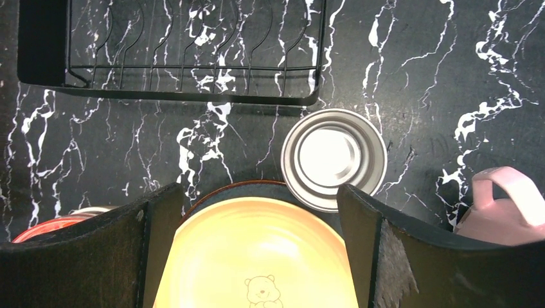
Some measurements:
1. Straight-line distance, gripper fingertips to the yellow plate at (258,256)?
137 millimeters
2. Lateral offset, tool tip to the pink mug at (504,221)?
178 millimeters to the right
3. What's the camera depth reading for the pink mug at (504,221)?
202 millimeters
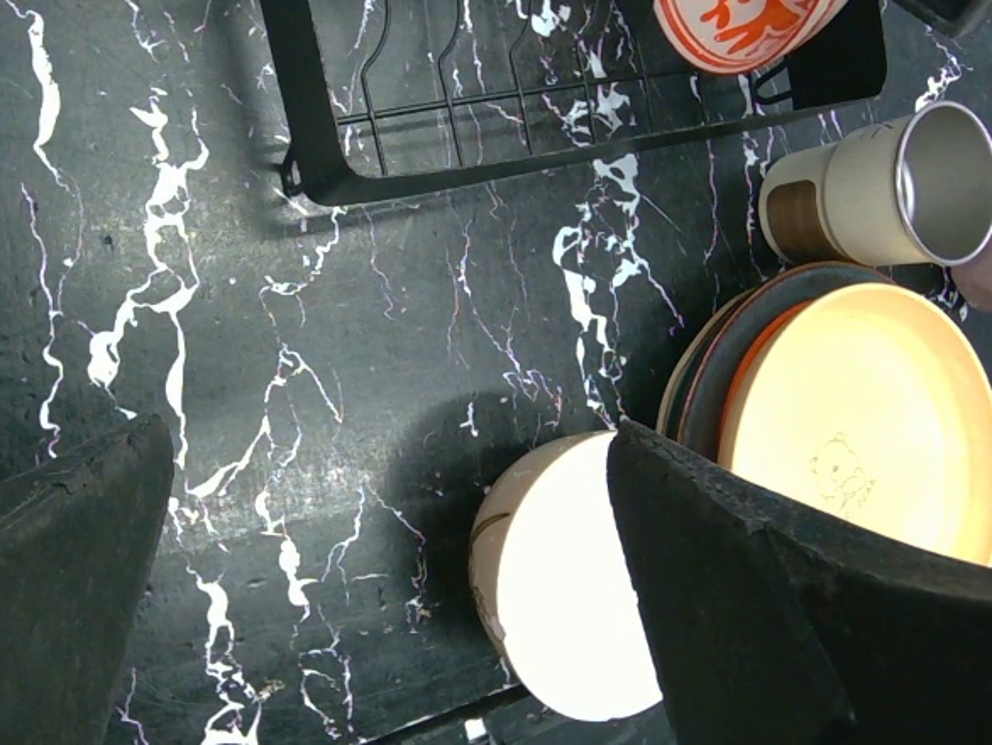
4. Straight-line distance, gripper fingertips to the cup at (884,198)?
306 millimeters
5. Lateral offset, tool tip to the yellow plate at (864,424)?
247 millimeters to the right
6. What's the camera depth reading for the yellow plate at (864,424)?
382 millimeters
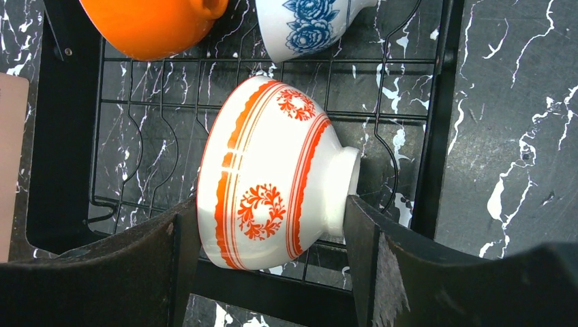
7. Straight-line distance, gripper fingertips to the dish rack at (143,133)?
195 millimeters
